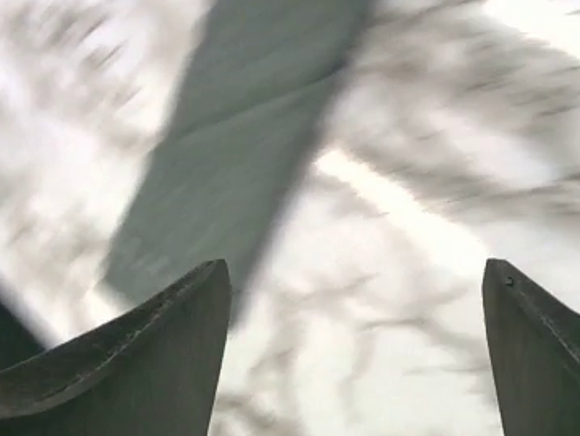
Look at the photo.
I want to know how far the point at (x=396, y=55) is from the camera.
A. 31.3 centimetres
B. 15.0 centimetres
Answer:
A
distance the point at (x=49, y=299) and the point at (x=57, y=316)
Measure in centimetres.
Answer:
1.4 centimetres.
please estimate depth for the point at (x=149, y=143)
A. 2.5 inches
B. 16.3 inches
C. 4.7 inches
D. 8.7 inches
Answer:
B
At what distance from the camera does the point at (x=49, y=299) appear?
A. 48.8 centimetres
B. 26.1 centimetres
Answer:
A
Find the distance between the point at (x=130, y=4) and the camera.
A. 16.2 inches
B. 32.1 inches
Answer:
A
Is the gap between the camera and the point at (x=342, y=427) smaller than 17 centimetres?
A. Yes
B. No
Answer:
B
